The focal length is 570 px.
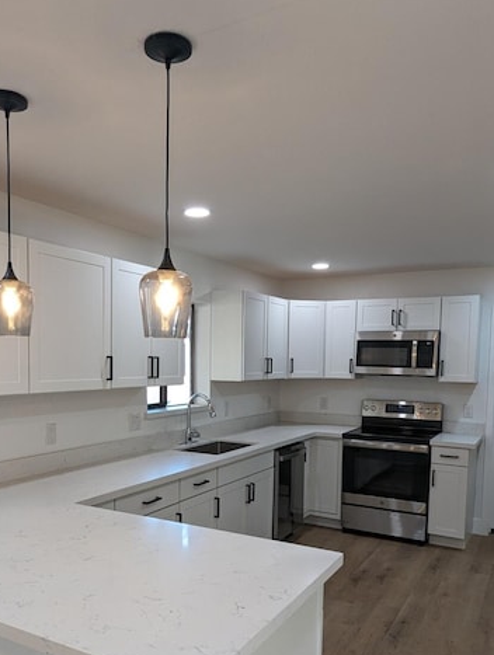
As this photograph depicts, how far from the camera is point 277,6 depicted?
59.2 inches

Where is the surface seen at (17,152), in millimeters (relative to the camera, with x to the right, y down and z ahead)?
(-975, -724, 2487)

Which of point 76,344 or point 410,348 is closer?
point 76,344

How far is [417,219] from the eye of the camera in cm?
365

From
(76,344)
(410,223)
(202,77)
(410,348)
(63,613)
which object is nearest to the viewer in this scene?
(63,613)

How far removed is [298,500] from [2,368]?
3.21m

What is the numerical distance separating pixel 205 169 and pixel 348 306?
3.25 m

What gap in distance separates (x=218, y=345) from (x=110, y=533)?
2946 mm

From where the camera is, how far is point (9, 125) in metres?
2.19

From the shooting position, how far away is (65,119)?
215cm

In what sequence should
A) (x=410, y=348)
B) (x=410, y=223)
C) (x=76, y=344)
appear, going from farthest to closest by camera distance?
(x=410, y=348) > (x=410, y=223) > (x=76, y=344)

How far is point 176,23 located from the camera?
1.55 metres

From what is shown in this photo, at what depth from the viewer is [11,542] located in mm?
1926

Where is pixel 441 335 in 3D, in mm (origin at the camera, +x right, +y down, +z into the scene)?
(1728, 109, 5256)

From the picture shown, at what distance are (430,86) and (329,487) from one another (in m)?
4.03

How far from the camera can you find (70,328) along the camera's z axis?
3.09 meters

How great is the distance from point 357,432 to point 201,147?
3684mm

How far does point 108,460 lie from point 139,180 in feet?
5.88

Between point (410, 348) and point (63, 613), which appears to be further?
point (410, 348)

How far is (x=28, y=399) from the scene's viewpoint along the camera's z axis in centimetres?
311

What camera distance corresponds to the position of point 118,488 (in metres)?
2.88

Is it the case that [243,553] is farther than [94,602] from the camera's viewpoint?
Yes

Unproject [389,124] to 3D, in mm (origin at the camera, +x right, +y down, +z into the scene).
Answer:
(510, -719, 2235)
